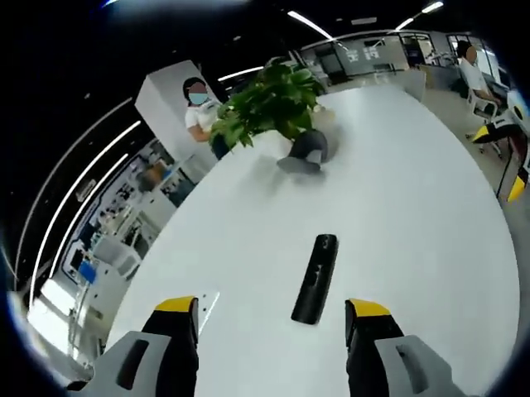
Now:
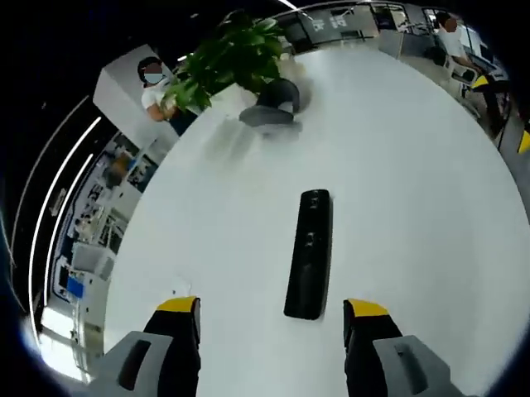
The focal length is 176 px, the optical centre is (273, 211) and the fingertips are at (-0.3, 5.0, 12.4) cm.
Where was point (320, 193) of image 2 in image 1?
[330, 237]
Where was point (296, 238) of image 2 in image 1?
[308, 267]
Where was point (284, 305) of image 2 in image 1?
[292, 311]
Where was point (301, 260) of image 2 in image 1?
[309, 281]
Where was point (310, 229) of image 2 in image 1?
[319, 262]
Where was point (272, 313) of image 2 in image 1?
[279, 319]
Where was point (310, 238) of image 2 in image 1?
[318, 268]
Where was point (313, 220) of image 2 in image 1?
[322, 256]
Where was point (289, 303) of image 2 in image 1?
[296, 311]
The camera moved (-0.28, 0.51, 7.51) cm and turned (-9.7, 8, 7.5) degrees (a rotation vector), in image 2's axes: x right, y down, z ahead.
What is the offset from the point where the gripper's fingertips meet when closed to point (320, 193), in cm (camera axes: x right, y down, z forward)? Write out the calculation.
Match in image 1: (330, 237)
Lens distortion: too large to triangulate
Depth: about 21.1 cm
Right of the camera: about 5.7 cm
Down from the camera: about -2.3 cm
From the fingertips = (right, down, depth) - fingertips = (5.7, -2.3, 21.1) - (-0.3, 5.0, 12.4) = (6.0, -7.3, 8.7) cm
If I closed now, would that point be between the fingertips? no
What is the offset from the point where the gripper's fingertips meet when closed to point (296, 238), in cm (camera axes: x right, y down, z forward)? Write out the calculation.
Match in image 1: (308, 267)
Lens distortion: too large to triangulate
Depth: about 20.0 cm
Right of the camera = (x - centre x) * depth / focal length = (296 - 273) * 20.0 / 176 = 2.6 cm
Down from the camera = (y - centre y) * depth / focal length = (238 - 211) * 20.0 / 176 = 3.1 cm
From the fingertips = (right, down, depth) - fingertips = (2.6, 3.1, 20.0) - (-0.3, 5.0, 12.4) = (2.9, -1.9, 7.6) cm
If I closed now, would that point be between the fingertips? no
